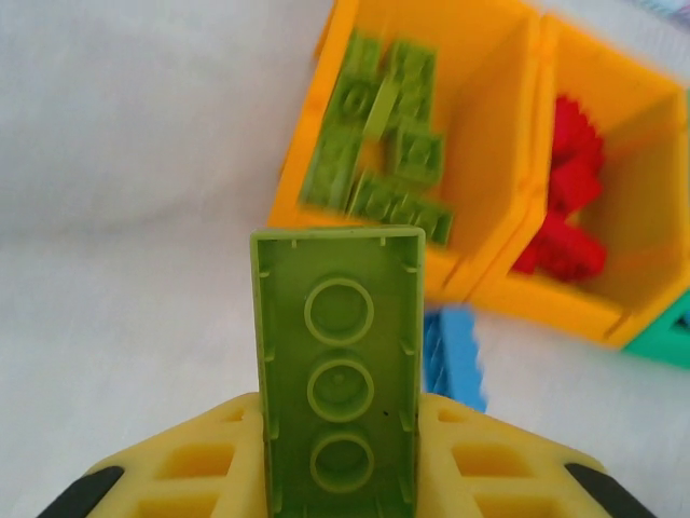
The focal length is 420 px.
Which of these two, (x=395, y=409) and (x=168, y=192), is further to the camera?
(x=168, y=192)

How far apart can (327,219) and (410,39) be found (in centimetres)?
15.1

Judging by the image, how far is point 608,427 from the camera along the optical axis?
297 millimetres

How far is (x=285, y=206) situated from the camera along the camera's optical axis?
20.5 centimetres

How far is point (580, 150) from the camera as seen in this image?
0.30 meters

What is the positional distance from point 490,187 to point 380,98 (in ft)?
0.26

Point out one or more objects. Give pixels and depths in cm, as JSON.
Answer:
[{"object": "lime brick", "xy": [337, 410], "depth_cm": 8.0}]

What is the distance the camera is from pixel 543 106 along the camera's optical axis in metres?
0.23

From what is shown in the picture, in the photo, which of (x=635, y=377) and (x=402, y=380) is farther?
(x=635, y=377)

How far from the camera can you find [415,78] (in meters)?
0.28

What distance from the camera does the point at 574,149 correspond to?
29.7cm

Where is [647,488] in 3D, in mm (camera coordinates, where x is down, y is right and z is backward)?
(161, 218, -296)

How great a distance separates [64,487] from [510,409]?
25.3 centimetres

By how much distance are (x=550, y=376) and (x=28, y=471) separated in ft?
1.00

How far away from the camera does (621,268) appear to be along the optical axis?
280mm

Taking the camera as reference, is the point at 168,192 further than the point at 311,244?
Yes

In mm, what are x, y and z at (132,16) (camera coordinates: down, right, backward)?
(-147, -125, -253)

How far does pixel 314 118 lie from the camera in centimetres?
18.9
